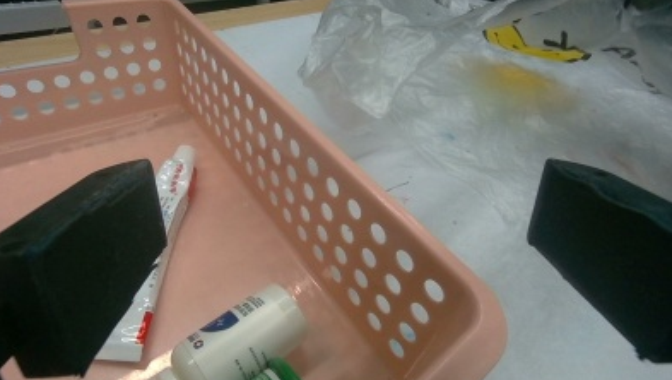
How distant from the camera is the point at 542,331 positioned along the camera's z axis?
20.2cm

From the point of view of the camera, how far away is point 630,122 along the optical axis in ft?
1.225

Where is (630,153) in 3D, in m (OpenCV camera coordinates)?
(0.263, -0.033, 0.336)

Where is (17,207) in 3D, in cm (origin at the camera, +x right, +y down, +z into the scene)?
(-18.8, 1.1, 21.4)

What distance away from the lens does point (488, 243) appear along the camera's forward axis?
240 millimetres

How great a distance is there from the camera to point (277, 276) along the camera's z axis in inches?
8.04

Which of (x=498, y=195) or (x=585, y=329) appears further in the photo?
(x=498, y=195)

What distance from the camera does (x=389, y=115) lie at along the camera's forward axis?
0.326 meters

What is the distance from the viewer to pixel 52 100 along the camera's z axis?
245 mm

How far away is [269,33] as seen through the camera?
420mm

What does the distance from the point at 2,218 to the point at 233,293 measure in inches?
5.65

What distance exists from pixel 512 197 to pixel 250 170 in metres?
0.188

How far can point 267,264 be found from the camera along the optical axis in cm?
20.9

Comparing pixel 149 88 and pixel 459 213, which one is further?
pixel 149 88

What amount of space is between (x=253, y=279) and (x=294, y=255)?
2.7cm

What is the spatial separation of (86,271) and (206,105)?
0.215 m

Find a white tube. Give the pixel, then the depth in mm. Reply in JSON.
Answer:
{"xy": [173, 189], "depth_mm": 216}

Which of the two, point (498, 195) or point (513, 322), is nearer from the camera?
point (513, 322)

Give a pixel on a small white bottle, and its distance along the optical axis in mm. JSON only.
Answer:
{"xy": [241, 332], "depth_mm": 149}
